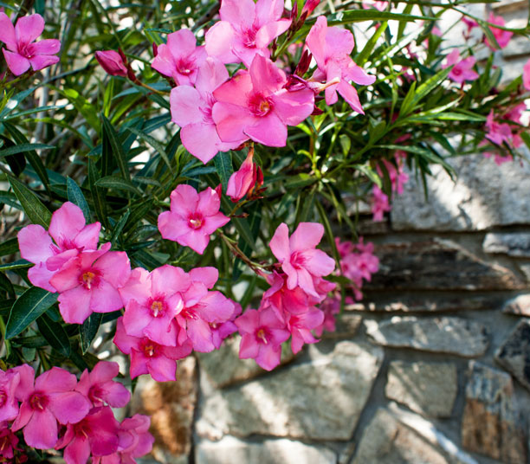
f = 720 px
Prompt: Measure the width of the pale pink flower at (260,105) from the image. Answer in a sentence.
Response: The pale pink flower at (260,105) measures 4.7 centimetres across.

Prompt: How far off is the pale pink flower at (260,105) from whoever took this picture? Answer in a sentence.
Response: Along the camera's viewing axis, the pale pink flower at (260,105) is 33.3 centimetres out.

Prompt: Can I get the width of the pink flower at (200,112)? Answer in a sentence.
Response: A grasp on the pink flower at (200,112) requires a jaw opening of about 5.2 centimetres.

